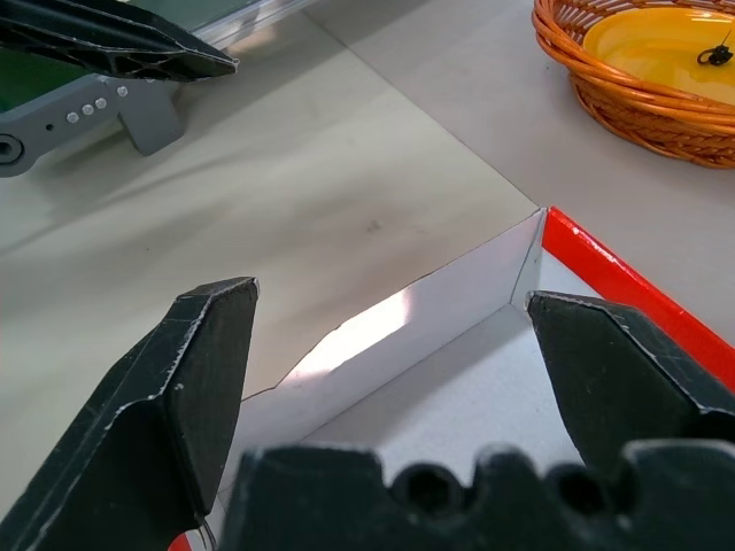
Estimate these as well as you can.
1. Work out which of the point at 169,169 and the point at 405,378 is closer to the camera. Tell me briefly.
Should be the point at 405,378.
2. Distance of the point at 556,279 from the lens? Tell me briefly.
Roughly 227mm.
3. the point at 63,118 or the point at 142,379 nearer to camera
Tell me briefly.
Looks like the point at 142,379.
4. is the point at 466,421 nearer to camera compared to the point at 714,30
Yes.
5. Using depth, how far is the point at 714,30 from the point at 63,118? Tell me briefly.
About 511mm apart.
